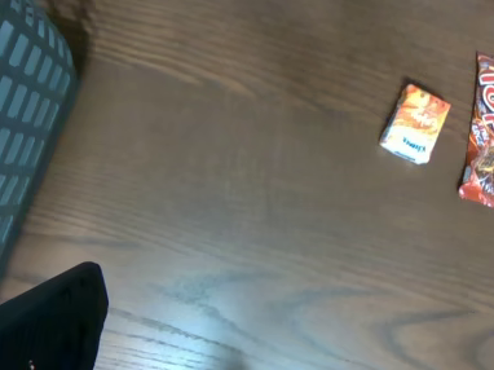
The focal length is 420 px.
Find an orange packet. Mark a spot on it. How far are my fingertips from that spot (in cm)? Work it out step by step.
Where the fingertips would meet: at (300, 286), depth ≈ 9.5 cm
Orange packet: at (422, 110), depth ≈ 46.1 cm
Ahead = object depth - fingertip depth = 46.1 - 9.5 = 36.6 cm
Right of the fingertips ≈ 12.9 cm
Down from the fingertips ≈ -6.3 cm
Straight-line distance = sqrt(ahead^2 + right^2 + down^2) = sqrt(36.6^2 + 12.9^2 + (-6.3)^2) = 39.3 cm
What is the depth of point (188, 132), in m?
0.461
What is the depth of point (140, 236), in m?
0.439
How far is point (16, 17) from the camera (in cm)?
29.9
